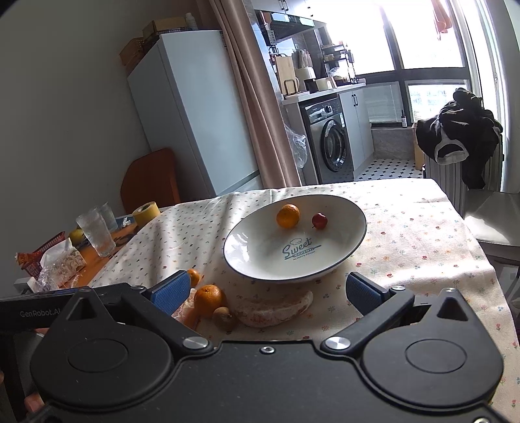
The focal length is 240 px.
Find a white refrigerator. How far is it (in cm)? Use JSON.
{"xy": [185, 93], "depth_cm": 96.0}
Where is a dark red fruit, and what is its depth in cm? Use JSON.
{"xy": [320, 221], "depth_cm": 36.4}
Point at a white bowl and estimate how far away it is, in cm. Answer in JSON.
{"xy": [260, 250], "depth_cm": 36.7}
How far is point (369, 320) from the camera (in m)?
0.066
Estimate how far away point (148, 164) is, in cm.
122.0
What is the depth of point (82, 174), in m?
1.059
